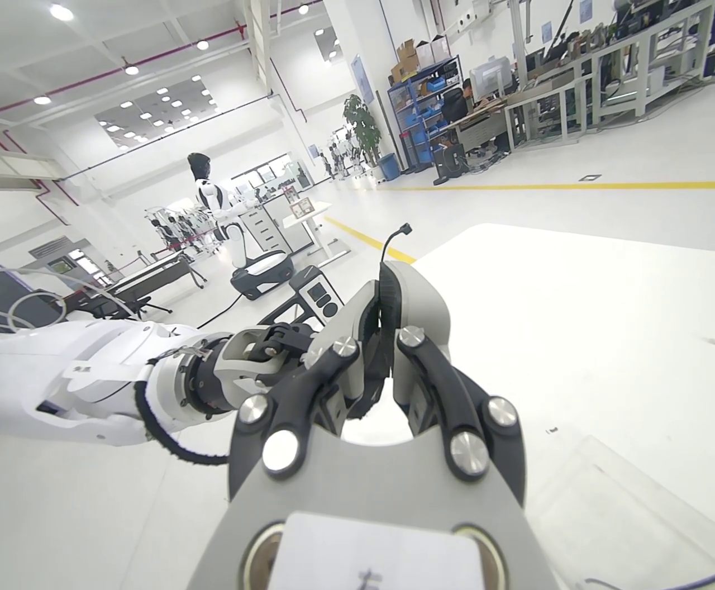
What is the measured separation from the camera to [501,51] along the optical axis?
402.1 cm

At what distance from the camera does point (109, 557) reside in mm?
1031

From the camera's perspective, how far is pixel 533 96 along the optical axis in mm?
3060

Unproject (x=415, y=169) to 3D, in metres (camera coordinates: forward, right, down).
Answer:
(4.735, 0.702, -2.037)

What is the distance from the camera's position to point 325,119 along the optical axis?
18.755ft

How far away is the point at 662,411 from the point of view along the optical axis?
0.246 meters

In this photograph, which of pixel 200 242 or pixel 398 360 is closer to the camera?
pixel 398 360

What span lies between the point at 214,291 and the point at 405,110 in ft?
13.959

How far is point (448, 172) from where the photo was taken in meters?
3.709

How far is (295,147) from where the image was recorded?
5.870 m

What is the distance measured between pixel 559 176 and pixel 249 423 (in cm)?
307.9

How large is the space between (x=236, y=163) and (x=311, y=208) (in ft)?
13.990

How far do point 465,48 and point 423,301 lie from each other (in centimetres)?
595.3

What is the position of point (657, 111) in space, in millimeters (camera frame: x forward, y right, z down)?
(2715, 3053, -1801)

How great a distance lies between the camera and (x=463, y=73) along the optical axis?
4228mm

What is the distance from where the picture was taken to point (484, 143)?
3.760 meters

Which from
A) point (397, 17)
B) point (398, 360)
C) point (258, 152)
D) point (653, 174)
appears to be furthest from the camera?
point (258, 152)

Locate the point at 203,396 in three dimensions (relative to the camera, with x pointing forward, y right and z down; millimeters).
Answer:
(193, -136, 93)

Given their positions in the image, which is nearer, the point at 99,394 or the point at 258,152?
the point at 99,394

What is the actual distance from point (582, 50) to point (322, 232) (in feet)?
13.255

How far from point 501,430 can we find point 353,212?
14.407 feet

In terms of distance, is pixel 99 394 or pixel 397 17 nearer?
pixel 99 394

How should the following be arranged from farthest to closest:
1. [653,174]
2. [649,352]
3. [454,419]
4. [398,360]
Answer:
[653,174]
[649,352]
[398,360]
[454,419]
